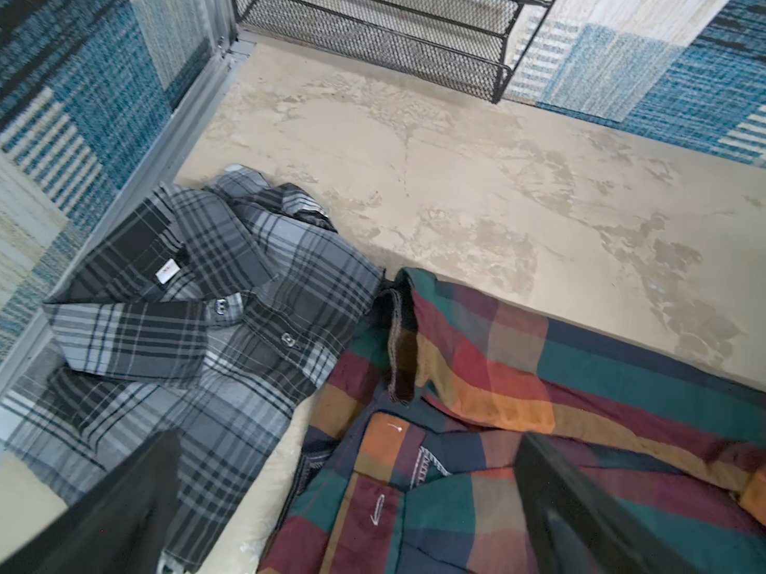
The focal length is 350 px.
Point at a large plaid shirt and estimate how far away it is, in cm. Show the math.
Pixel: (200, 353)
Opposite edges: (74, 271), (290, 418)
Apparent span = √((290 - 74)² + (418 - 271)²) = 261 px
Actual span ≈ 21.5 cm
Depth = focal length × actual span / apparent span = 350 × 21.5 / 261 = 28.8 cm
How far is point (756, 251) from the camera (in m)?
0.436
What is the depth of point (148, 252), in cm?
32.5
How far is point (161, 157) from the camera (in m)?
0.450
